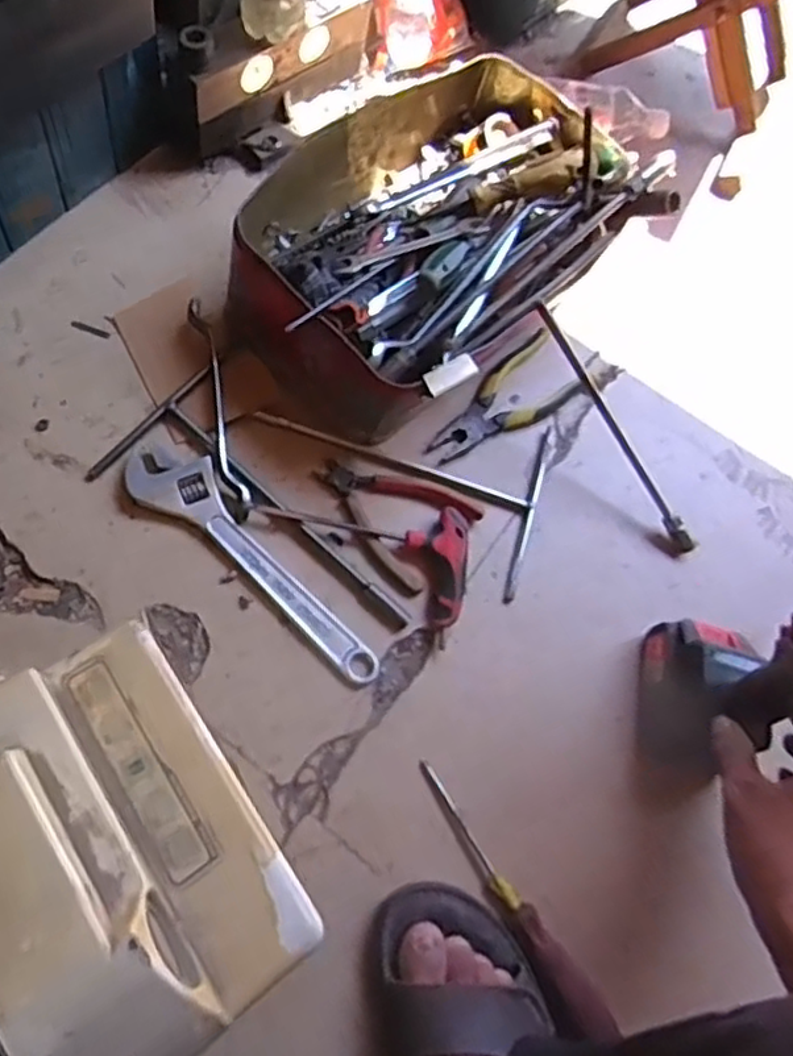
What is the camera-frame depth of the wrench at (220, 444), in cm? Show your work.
Edge pixels: (190, 300), (243, 521)
True size parallel to the image plane: about 21.4 cm
Size in the image = sqrt((243 - 190)^2 + (521 - 300)^2) = 227 px
Focal length: about 800 px
Depth = focal length * true size / size in the image = 800 * 21.4 / 227 = 75.4 cm
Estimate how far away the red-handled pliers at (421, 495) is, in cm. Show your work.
Edge pixels: (318, 473), (467, 569)
True size parallel to the image plane: about 16.3 cm
Size in the image = sqrt((467 - 318)^2 + (569 - 473)^2) = 177 px
Depth = focal length * true size / size in the image = 800 * 16.3 / 177 = 73.7 cm
